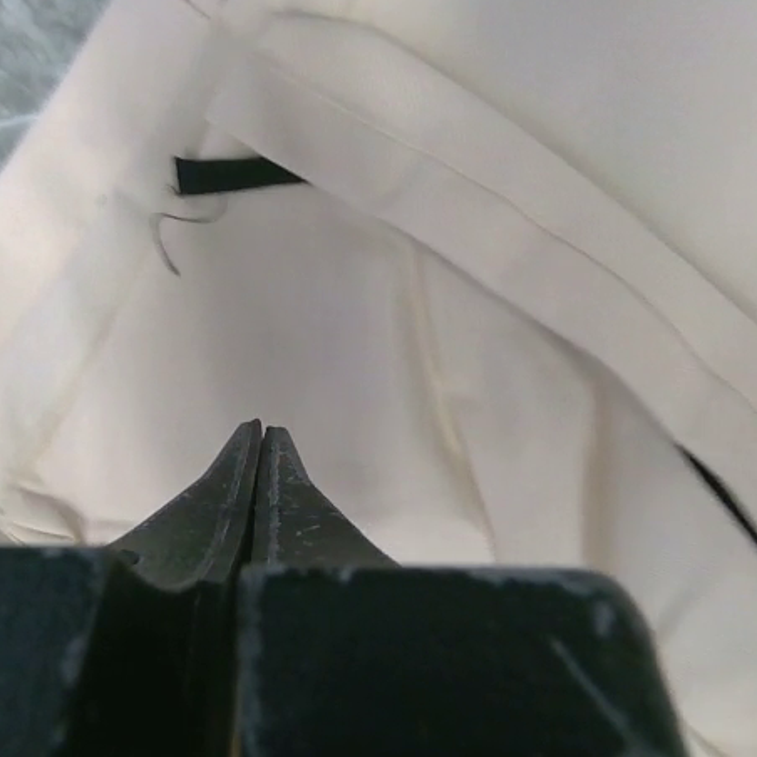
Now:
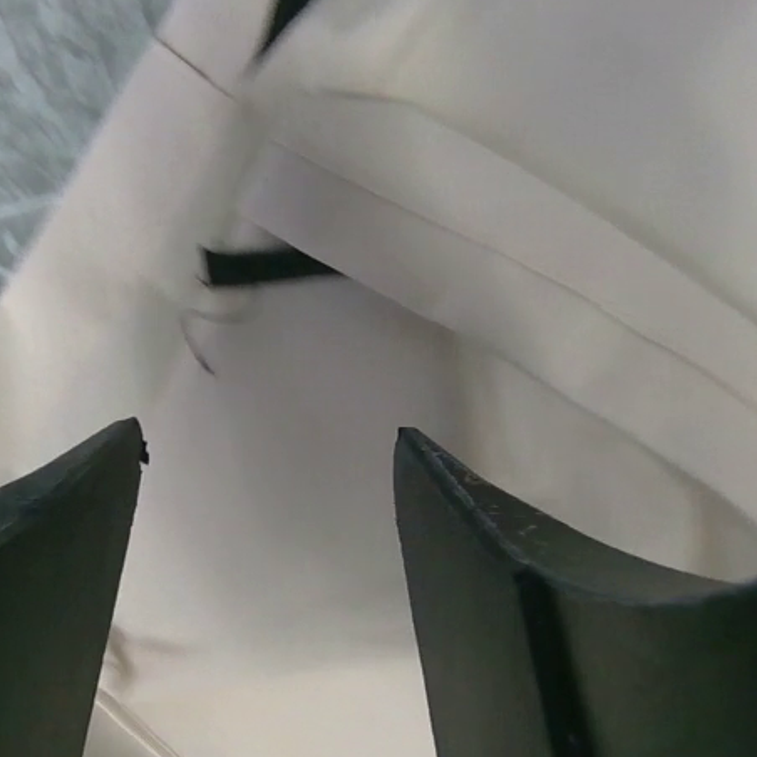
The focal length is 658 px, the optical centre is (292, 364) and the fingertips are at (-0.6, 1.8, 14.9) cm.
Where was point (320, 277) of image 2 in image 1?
[279, 184]
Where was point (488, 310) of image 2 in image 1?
[425, 216]
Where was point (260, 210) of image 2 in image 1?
[230, 120]
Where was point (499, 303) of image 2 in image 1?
[435, 210]
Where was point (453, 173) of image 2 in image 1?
[402, 90]
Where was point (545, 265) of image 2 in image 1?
[476, 175]
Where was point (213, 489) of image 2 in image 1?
[171, 378]
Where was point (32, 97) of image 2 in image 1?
[19, 16]
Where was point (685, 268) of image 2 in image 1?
[596, 180]
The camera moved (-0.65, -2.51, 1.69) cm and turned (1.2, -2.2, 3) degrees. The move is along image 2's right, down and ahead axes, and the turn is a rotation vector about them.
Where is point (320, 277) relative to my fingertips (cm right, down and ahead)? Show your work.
Match in image 1: (279, 184)
Lens distortion: small
Corrected for the turn = (279, 184) rotated by (-1.2, 2.2, -3) degrees = (295, 199)
Disparity in y = 199 - 277 = -78 px
Pixels from centre = 199 - 364 = -165 px
Depth = (focal length * move down - pixels from centre * move ahead) / disparity = (658 * (-2.51) - (-165) * 1.69) / (-78) = (-1651.58 - (-278.85)) / (-78) = -1372.73 / (-78) = 17.6 cm
Right of the camera = (x - centre x) * depth / focal length = (320 - 292) * 17.6 / 658 = 0.7 cm
Down from the camera = (y - centre y) * depth / focal length = (277 - 364) * 17.6 / 658 = -2.3 cm
Offset = (right, down, depth) - fingertips = (0.7, -2.3, 17.6) - (-0.6, 1.8, 14.9) = (1.3, -4.1, 2.7) cm
Would closing now pinch that exact spot? no
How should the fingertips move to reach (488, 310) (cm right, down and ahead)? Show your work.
Match in image 1: (425, 216)
Lens distortion: small
Corrected for the turn = (425, 216) rotated by (-1.2, 2.2, -3) degrees = (443, 222)
Disparity in y = 222 - 310 = -88 px
Pixels from centre = 222 - 364 = -142 px
Depth = (focal length * move down - pixels from centre * move ahead) / disparity = (658 * (-2.51) - (-142) * 1.69) / (-88) = (-1651.58 - (-239.98)) / (-88) = -1411.6 / (-88) = 16.0 cm
Right of the camera = (x - centre x) * depth / focal length = (488 - 292) * 16.0 / 658 = 4.8 cm
Down from the camera = (y - centre y) * depth / focal length = (310 - 364) * 16.0 / 658 = -1.3 cm
Offset = (right, down, depth) - fingertips = (4.8, -1.3, 16.0) - (-0.6, 1.8, 14.9) = (5.4, -3.1, 1.1) cm
Would closing now pinch that exact spot? no
